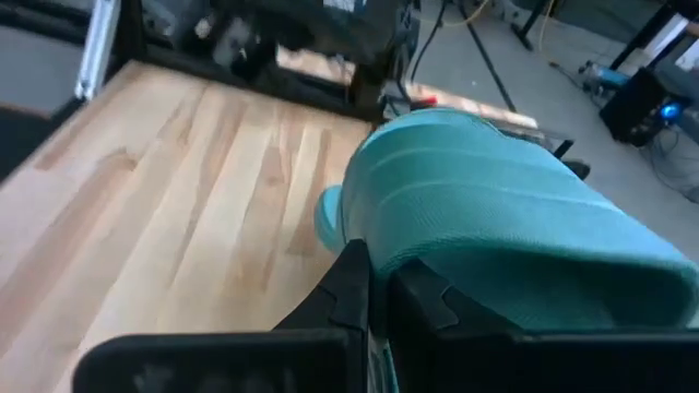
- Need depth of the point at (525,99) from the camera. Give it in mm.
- 3054 millimetres
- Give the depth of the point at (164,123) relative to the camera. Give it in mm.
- 464 millimetres
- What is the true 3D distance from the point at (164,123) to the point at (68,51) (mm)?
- 202 millimetres
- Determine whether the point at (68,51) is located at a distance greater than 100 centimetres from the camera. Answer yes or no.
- No
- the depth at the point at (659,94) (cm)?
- 274.6 centimetres
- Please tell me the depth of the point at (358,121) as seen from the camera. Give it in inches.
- 23.3 inches
